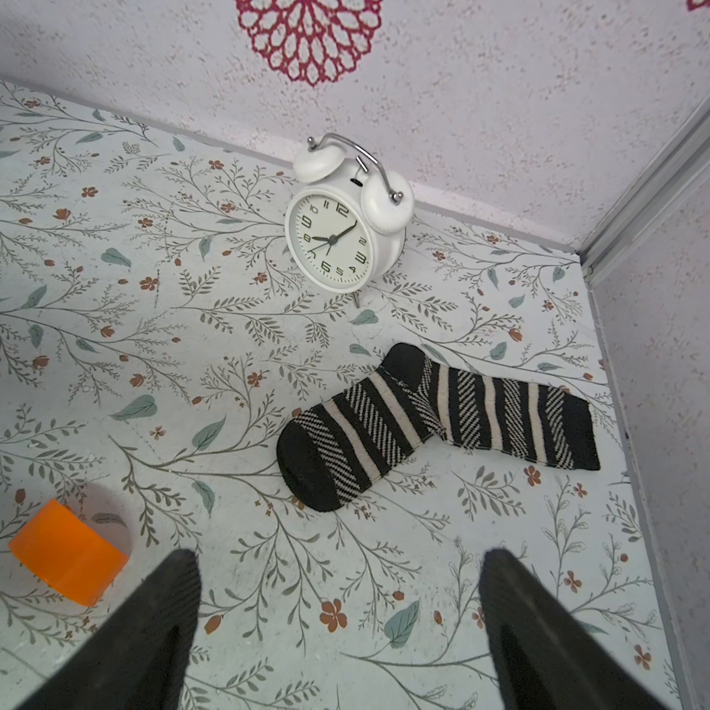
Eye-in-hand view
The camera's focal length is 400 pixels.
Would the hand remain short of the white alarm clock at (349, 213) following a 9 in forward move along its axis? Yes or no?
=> yes
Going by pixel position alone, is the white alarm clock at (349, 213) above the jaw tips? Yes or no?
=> yes
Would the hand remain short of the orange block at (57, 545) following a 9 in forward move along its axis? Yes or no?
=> no
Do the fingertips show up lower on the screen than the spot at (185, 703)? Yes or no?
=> no
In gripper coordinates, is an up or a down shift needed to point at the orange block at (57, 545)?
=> down
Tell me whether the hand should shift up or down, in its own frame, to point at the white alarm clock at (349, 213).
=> up
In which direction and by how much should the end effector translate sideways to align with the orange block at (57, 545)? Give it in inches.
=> left 6.7
